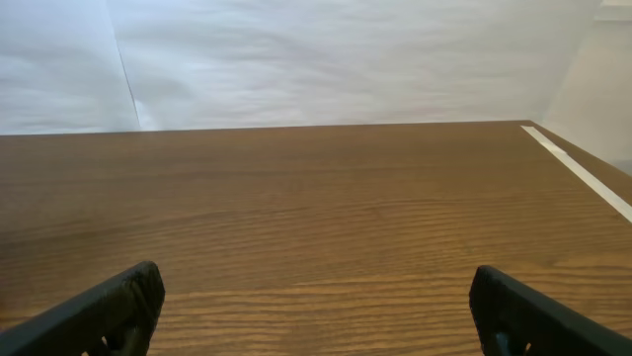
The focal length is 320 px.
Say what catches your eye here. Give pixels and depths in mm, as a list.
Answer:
- pale strip (582, 174): 516 mm

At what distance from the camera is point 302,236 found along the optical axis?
1.233 ft

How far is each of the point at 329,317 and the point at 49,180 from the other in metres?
0.447

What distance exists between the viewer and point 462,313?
0.966 feet

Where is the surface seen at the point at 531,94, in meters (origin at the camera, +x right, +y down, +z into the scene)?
(0.457, -0.183, 0.675)

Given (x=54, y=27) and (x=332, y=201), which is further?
(x=54, y=27)

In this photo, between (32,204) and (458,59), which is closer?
(32,204)

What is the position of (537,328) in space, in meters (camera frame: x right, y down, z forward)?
(0.048, 0.032, 0.069)

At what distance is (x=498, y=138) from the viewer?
0.623 meters

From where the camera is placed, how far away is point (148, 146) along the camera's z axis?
0.557 meters

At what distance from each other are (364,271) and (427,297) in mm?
64

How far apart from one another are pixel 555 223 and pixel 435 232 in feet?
0.532

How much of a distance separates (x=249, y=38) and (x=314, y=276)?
1.360ft

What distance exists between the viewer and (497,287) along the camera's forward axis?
8.4 centimetres

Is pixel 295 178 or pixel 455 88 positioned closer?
pixel 295 178

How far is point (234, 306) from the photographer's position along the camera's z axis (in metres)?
0.295

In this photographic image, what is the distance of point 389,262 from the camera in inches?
13.58

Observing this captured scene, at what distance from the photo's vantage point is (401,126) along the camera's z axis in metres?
0.664
